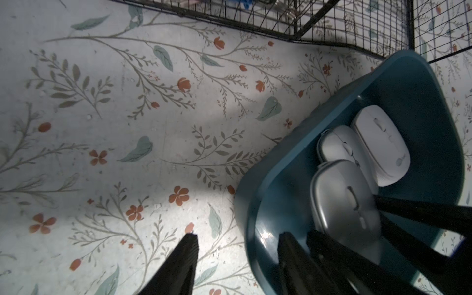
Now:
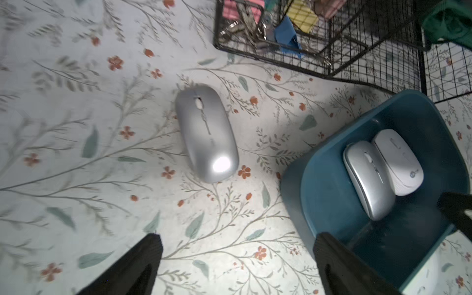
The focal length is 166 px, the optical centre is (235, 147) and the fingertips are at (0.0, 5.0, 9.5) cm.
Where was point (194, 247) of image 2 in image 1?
out of view
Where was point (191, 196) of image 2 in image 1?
[94, 250]
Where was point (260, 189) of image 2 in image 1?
[206, 214]
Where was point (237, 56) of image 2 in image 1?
[148, 11]
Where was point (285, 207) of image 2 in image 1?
[241, 232]
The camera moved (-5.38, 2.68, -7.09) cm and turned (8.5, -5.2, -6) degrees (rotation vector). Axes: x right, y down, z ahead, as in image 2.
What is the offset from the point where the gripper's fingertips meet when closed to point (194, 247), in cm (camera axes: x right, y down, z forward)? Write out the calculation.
In image 1: out of view, so can't triangulate
Estimated depth ≈ 18.9 cm
Right of the camera ≈ -4.6 cm
Down from the camera ≈ 10.7 cm
From the fingertips = (right, down, depth) - fingertips = (-4.6, 10.7, 18.9) - (0.0, 5.0, 9.5) = (-4.6, 5.7, 9.4) cm
Would closing now pinch that exact spot? no
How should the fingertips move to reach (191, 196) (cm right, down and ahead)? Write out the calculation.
In image 1: (94, 250)
Lens distortion: small
Without the rotation = (94, 250) rotated by (-8.5, 5.2, 6) degrees = (95, 262)
Shift in x = 95 - 191 = -96 px
Pixels from centre = 95 - 235 = -140 px
Depth = (focal length · move right - pixels from centre · move ahead) / shift = (166 · (-5.38) - (-140) · (-7.09)) / (-96) = (-893.08 - 992.6) / (-96) = -1885.68 / (-96) = 19.6 cm
Right of the camera ≈ -5.2 cm
Down from the camera ≈ 5.5 cm
From the fingertips = (right, down, depth) - fingertips = (-5.2, 5.5, 19.6) - (0.0, 5.0, 9.5) = (-5.2, 0.5, 10.1) cm
Would closing now pinch that exact spot? no
